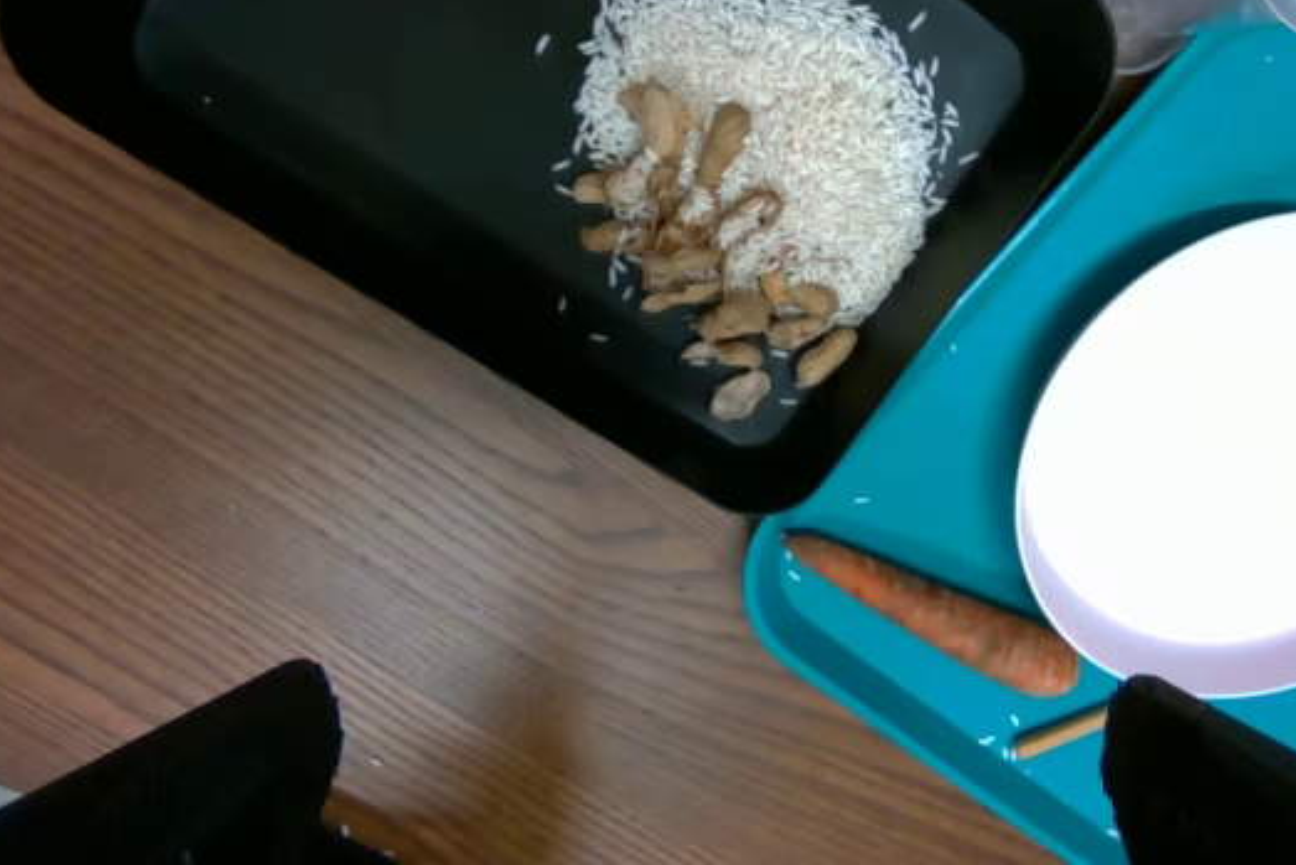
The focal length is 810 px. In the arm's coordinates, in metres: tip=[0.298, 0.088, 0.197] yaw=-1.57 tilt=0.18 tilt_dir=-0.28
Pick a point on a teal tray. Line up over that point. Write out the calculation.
Teal tray: pixel (1284, 122)
Where the gripper would land: (695, 358)
Gap right in the picture ≈ 0.201 m
Gap up in the picture ≈ 0.083 m
Picture right, in the arm's axes = (cos(yaw), sin(yaw)) = (cos(-1.57), sin(-1.57)) = (0.001, -1.000)
Picture up, in the arm's axes = (-sin(yaw), cos(yaw)) = (1.000, 0.001)
Move = gap right × picture right + gap up × picture up = 0.201 × (0.001, -1.000) + 0.083 × (1.000, 0.001) = (0.083, -0.201) m
Goal = tip + move = (0.298, 0.088) + (0.083, -0.201) = (0.381, -0.113) m
Distance to move = √(0.083² + (-0.201)²) = 0.217 m
Lined up before moving (within 0.02 m)? 0.217 ≥ 0.02, so no
